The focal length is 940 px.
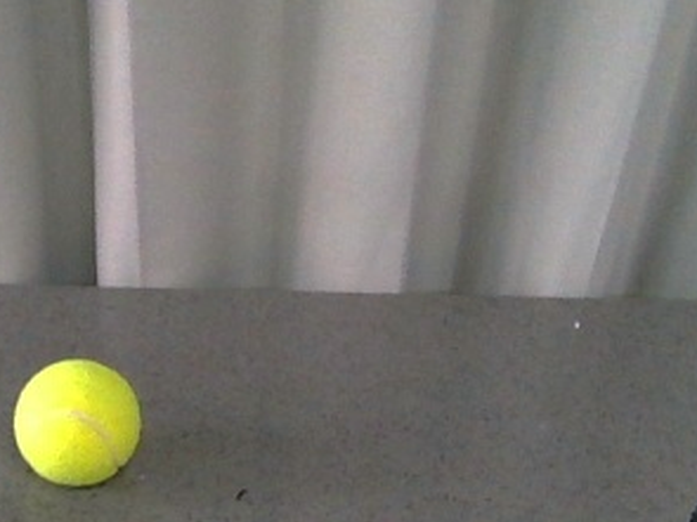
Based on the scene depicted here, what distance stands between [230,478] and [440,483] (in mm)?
118

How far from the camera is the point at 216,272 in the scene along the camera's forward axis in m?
0.737

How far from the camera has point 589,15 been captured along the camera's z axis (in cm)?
66.4

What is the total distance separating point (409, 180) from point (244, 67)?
5.65 inches

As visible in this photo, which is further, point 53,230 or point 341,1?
point 53,230

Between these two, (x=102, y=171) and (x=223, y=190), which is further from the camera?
(x=223, y=190)

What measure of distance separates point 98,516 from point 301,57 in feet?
1.143

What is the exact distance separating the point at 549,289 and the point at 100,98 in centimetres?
37.3

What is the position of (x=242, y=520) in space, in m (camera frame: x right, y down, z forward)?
(-0.056, 0.137, 0.488)

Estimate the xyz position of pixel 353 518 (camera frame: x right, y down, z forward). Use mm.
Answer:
(2, 137, 502)

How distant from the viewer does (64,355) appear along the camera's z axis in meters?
0.607

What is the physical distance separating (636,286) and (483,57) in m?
0.247

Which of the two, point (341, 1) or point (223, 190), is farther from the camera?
point (223, 190)

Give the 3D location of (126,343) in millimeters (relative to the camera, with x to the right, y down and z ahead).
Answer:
(-151, 56, 628)

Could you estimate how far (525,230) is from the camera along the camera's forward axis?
0.751 metres

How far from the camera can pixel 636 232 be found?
766 mm

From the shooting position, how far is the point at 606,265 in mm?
764

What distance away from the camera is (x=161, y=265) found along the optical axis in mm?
701

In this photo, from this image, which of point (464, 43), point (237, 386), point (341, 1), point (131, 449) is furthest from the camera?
point (464, 43)

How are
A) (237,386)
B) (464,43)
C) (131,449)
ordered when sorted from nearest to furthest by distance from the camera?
1. (131,449)
2. (237,386)
3. (464,43)

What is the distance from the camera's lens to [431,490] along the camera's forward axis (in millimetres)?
530

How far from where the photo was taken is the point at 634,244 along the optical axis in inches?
30.69

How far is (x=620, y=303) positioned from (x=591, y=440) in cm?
19.0
